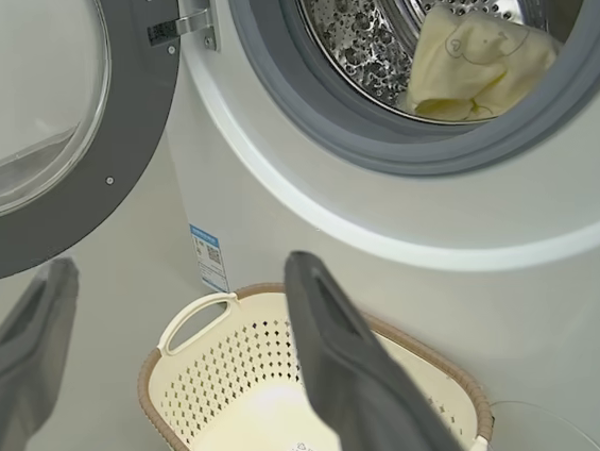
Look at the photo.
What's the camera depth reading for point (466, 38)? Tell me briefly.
Close to 50.0 cm.

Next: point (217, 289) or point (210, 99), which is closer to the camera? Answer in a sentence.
It's point (210, 99).

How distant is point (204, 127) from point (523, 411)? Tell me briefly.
roughly 40.0 cm

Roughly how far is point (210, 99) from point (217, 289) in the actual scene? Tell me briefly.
Just about 32.6 cm.

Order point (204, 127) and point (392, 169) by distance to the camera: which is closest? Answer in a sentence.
Point (392, 169) is nearer.

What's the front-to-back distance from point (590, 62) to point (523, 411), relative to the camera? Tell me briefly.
Around 15.5 cm deeper.

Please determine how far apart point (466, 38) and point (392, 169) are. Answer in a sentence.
My estimate is 14.1 cm.

